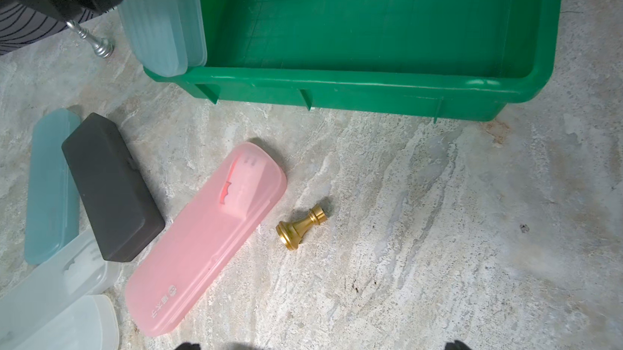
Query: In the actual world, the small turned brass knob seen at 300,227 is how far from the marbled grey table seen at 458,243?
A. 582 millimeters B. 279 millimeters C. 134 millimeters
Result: C.
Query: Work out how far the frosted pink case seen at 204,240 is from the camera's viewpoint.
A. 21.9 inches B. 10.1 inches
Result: B.
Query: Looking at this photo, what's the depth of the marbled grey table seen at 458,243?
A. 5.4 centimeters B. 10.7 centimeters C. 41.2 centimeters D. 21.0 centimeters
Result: D.
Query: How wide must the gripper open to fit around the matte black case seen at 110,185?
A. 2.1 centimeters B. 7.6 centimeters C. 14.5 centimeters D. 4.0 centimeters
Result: B.
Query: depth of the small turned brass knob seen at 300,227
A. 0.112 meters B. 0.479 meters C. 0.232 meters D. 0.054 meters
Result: C.
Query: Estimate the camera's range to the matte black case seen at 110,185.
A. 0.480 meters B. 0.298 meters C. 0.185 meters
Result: B.
